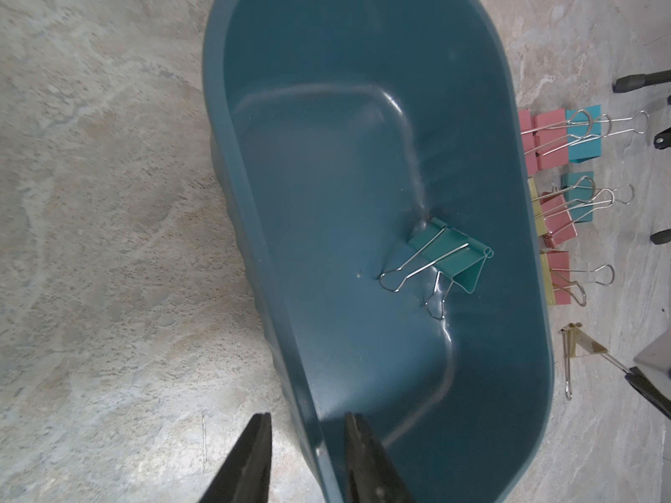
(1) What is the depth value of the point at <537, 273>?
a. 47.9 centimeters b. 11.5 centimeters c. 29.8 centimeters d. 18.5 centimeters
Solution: d.
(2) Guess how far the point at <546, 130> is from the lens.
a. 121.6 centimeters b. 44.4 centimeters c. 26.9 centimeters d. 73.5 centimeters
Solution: c.
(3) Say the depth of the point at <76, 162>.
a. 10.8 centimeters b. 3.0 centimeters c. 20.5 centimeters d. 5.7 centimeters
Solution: a.
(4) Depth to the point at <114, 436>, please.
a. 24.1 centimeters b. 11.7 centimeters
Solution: b.
